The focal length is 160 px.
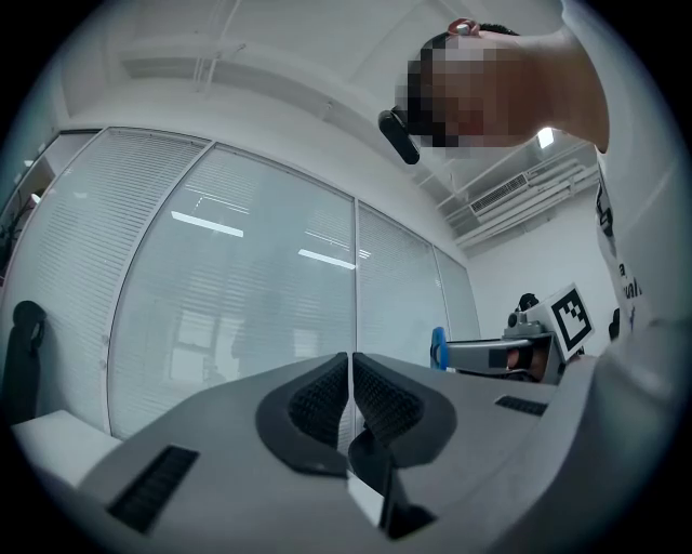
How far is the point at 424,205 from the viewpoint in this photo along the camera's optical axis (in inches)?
79.47

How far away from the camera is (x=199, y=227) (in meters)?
0.549

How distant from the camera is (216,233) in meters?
0.590

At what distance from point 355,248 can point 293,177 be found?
61.0 centimetres

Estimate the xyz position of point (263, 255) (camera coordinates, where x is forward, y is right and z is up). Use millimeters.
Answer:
(683, -383, 83)

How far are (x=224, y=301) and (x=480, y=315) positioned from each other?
108.68 inches

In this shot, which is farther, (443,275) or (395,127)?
(443,275)

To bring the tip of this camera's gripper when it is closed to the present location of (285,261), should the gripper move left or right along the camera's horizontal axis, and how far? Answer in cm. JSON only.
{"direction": "left", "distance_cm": 30.1}

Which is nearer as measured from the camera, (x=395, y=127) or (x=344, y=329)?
(x=395, y=127)

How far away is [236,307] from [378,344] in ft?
2.373

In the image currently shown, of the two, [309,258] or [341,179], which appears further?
[341,179]

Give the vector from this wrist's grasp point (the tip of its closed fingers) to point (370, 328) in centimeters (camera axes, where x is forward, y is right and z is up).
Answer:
(75.2, 11.1, -24.3)

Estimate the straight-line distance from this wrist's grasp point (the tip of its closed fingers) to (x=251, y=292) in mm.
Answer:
640

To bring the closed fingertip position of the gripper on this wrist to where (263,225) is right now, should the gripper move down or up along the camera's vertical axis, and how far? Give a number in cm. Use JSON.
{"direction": "up", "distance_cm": 29.1}

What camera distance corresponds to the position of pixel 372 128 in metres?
1.499

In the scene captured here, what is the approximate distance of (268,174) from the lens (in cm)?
83.6

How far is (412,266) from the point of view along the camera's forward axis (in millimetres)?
1305

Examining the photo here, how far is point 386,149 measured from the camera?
176.2 cm

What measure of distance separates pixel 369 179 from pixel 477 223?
2072 mm

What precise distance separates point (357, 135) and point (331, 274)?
1.850m

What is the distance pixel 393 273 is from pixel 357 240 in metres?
0.345

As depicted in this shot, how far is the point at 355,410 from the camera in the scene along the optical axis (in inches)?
24.72

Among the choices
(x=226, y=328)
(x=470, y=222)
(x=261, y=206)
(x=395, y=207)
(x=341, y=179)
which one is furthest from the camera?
(x=470, y=222)

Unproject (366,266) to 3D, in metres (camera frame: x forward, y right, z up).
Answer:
(1.005, 0.109, 0.047)

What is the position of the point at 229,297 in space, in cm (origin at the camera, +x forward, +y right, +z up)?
(55.5, -46.5, -8.9)

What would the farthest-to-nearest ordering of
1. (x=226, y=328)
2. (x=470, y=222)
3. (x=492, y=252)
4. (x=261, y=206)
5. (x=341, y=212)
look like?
(x=470, y=222), (x=492, y=252), (x=341, y=212), (x=261, y=206), (x=226, y=328)

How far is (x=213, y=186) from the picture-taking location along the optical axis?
0.627 meters
